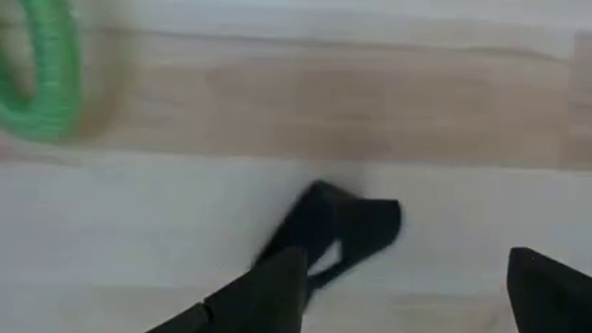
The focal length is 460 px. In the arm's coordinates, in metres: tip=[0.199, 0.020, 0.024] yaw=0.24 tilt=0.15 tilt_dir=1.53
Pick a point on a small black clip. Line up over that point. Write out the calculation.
Small black clip: pixel (337, 233)
Where the gripper would land: (393, 220)
Offset right in the image: about -0.017 m
Offset up in the image: about -0.003 m
Image right, in the arm's axes = (cos(yaw), sin(yaw)) = (cos(0.24), sin(0.24)) = (0.971, 0.238)
Image up, in the arm's axes = (-sin(yaw), cos(yaw)) = (-0.238, 0.971)
Move = offset right * image right + offset up * image up = -0.017 * (0.971, 0.238) + (-0.003) * (-0.238, 0.971) = (-0.016, -0.007) m
Goal = tip + move = (0.199, 0.020) + (-0.016, -0.007) = (0.183, 0.013) m
Length of the move = sqrt((-0.016)^2 + (-0.007)^2) = 0.017 m
Lined up before moving (within 0.02 m)? 0.017 < 0.02, so yes
